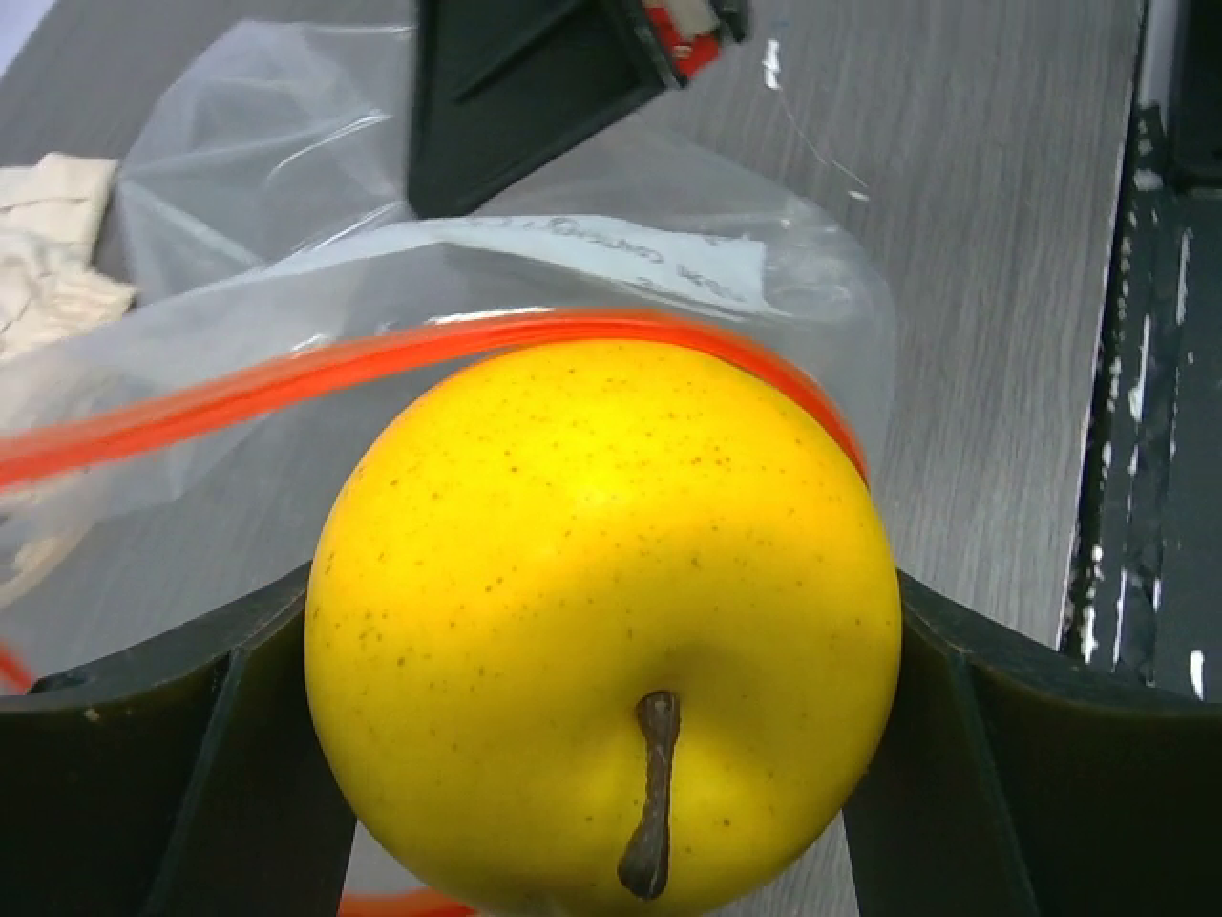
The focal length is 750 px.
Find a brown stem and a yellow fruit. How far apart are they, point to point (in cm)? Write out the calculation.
Brown stem: at (642, 870), depth: about 7.9 cm
Yellow fruit: at (592, 526), depth: about 7.8 cm
Offset across the image: about 3.7 cm
Depth offset = 7.9 - 7.8 = 0.1 cm
Straight-line distance = sqrt(offset across the image^2 + depth offset^2) = sqrt(3.7^2 + 0.1^2) = 3.7 cm
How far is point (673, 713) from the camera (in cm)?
8.0
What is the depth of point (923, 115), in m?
0.327
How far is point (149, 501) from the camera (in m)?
0.351
